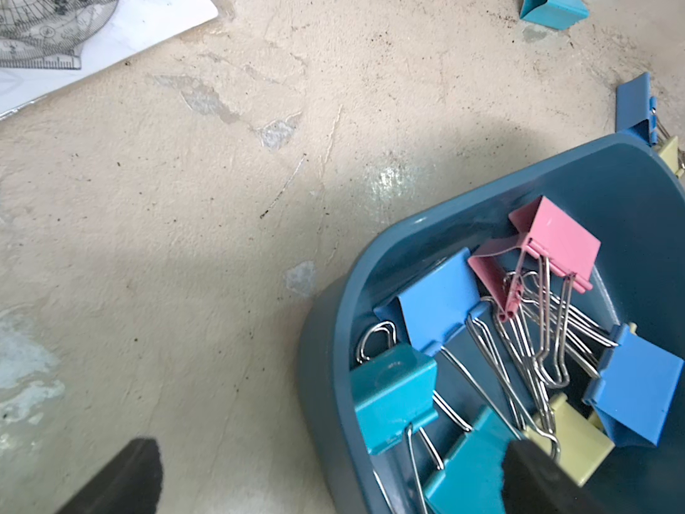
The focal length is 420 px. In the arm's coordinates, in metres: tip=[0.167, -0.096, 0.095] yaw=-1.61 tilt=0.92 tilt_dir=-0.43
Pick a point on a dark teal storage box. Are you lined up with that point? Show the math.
Dark teal storage box: pixel (675, 489)
Going straight down, the gripper lands at: (251, 431)
Offset right in the image: about 0.192 m
Offset up in the image: about -0.027 m
Image right, in the arm's axes = (cos(yaw), sin(yaw)) = (cos(-1.61), sin(-1.61)) = (-0.039, -0.999)
Image up, in the arm's axes = (-sin(yaw), cos(yaw)) = (0.999, -0.039)
Move = offset right * image right + offset up * image up = 0.192 * (-0.039, -0.999) + (-0.027) * (0.999, -0.039) = (-0.034, -0.191) m
New position = tip + move = (0.167, -0.096) + (-0.034, -0.191) = (0.133, -0.287) m
Length of the move = sqrt((-0.034)^2 + (-0.191)^2) = 0.194 m
Lined up (within 0.02 m)? 0.194 >= 0.02, so no
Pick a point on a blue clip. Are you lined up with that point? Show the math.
Blue clip: pixel (629, 395)
Going straight down, the gripper lands at: (251, 431)
Offset right in the image: about 0.183 m
Offset up in the image: about 0.011 m
Image right, in the arm's axes = (cos(yaw), sin(yaw)) = (cos(-1.61), sin(-1.61)) = (-0.039, -0.999)
Image up, in the arm's axes = (-sin(yaw), cos(yaw)) = (0.999, -0.039)
Move = offset right * image right + offset up * image up = 0.183 * (-0.039, -0.999) + 0.011 * (0.999, -0.039) = (0.004, -0.183) m
New position = tip + move = (0.167, -0.096) + (0.004, -0.183) = (0.171, -0.279) m
Length of the move = sqrt(0.004^2 + (-0.183)^2) = 0.183 m
Lined up (within 0.02 m)? 0.183 >= 0.02, so no
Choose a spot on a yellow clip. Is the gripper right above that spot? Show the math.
Yellow clip: pixel (588, 444)
Going straight down, the gripper lands at: (251, 431)
Offset right in the image: about 0.169 m
Offset up in the image: about -0.010 m
Image right, in the arm's axes = (cos(yaw), sin(yaw)) = (cos(-1.61), sin(-1.61)) = (-0.039, -0.999)
Image up, in the arm's axes = (-sin(yaw), cos(yaw)) = (0.999, -0.039)
Move = offset right * image right + offset up * image up = 0.169 * (-0.039, -0.999) + (-0.010) * (0.999, -0.039) = (-0.017, -0.168) m
New position = tip + move = (0.167, -0.096) + (-0.017, -0.168) = (0.150, -0.264) m
Length of the move = sqrt((-0.017)^2 + (-0.168)^2) = 0.169 m
Lined up (within 0.02 m)? 0.169 >= 0.02, so no
